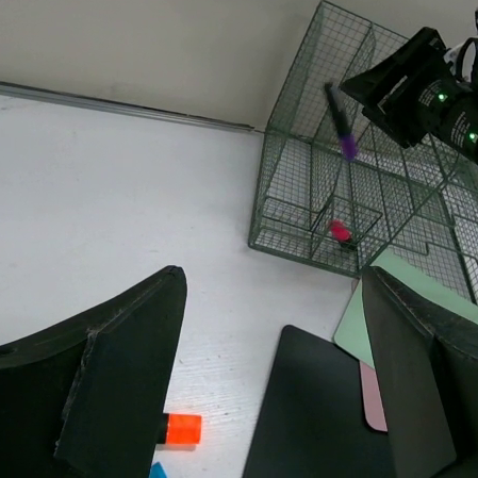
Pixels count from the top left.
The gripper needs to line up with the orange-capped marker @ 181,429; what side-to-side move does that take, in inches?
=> left 3.8
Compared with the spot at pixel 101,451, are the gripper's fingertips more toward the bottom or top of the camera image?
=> top
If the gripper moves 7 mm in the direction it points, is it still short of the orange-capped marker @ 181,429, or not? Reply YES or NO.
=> YES
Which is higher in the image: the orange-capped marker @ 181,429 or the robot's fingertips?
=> the robot's fingertips
